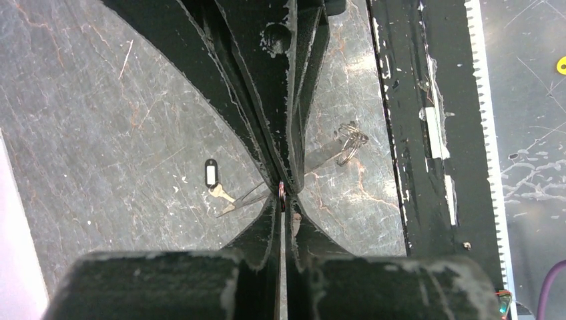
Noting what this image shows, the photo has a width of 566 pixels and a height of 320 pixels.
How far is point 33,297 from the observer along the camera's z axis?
0.581 metres

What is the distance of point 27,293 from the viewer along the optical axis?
0.574m

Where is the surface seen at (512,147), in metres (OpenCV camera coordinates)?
(0.292, -0.017, 0.370)

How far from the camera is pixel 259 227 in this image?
0.097 m

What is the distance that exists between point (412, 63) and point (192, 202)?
0.397 metres

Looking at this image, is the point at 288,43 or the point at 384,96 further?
the point at 384,96

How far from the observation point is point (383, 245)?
1.397 feet

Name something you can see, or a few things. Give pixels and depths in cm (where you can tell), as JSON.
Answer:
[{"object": "black mounting rail", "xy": [414, 133], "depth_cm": 39.6}, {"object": "keyring", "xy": [350, 140]}, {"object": "black tag", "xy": [211, 175], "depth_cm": 46.6}, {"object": "red-tagged key", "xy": [280, 190], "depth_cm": 13.1}]

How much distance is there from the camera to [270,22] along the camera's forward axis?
2.89 inches

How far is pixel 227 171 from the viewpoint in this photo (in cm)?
46.4

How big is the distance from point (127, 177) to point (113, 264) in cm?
54.2

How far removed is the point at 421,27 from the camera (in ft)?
1.233

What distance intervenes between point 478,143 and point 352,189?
0.176 metres

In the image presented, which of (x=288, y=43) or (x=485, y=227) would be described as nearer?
(x=288, y=43)

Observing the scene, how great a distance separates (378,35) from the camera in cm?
38.9

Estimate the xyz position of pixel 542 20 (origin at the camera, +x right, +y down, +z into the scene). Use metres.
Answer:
(0.308, -0.170, 0.346)

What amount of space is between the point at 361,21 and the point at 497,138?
0.779 feet

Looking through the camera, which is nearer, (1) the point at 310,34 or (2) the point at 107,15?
(1) the point at 310,34
